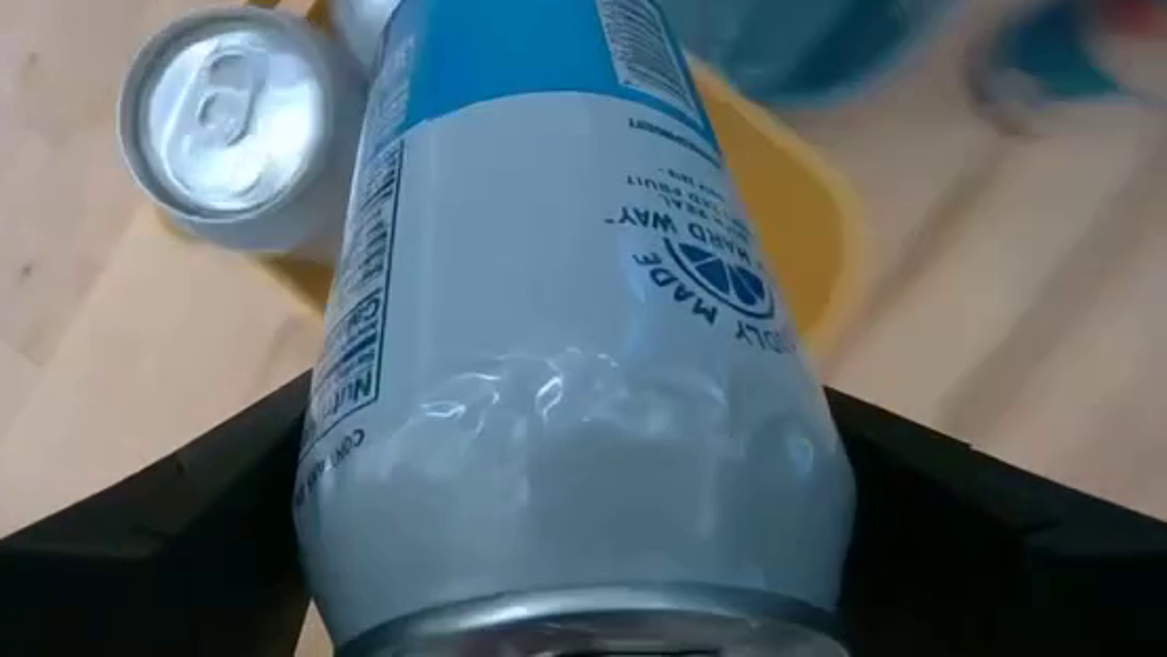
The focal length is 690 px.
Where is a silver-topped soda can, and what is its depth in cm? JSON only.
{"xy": [243, 102], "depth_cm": 17.4}
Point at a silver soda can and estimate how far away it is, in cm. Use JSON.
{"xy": [574, 498], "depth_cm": 5.9}
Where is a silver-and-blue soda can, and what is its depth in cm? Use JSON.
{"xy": [1079, 49], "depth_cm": 24.9}
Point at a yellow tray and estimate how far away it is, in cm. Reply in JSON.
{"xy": [799, 196], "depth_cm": 19.6}
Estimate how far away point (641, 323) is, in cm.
6.9
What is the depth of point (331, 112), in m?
0.173
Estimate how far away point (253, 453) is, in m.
0.075
